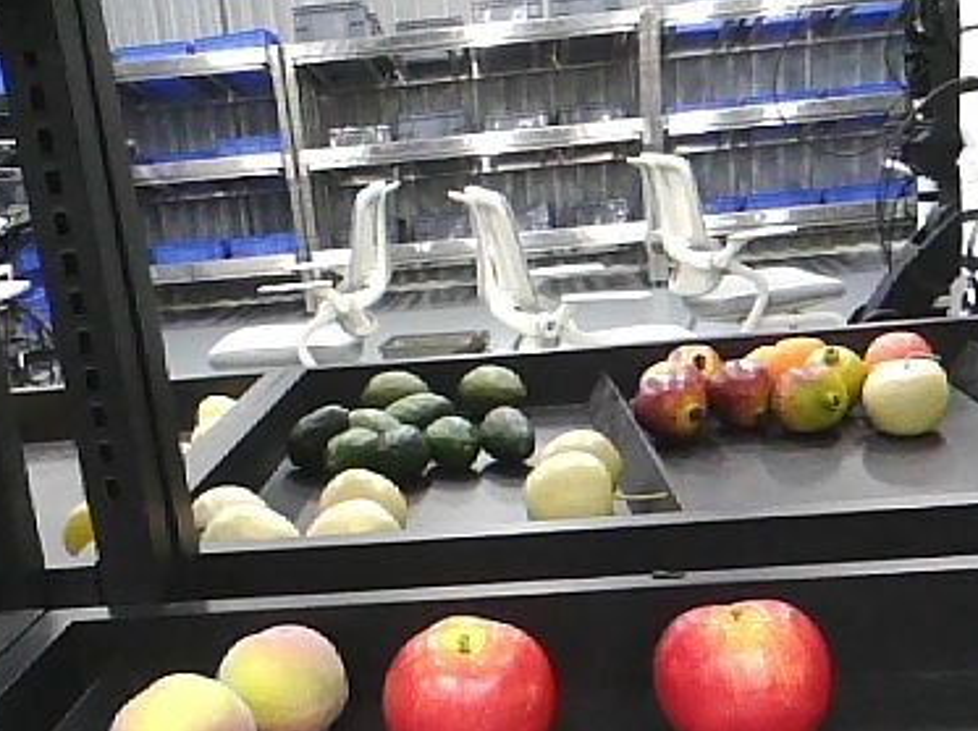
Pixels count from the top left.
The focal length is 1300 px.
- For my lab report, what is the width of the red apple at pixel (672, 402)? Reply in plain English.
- About 7.7 cm.
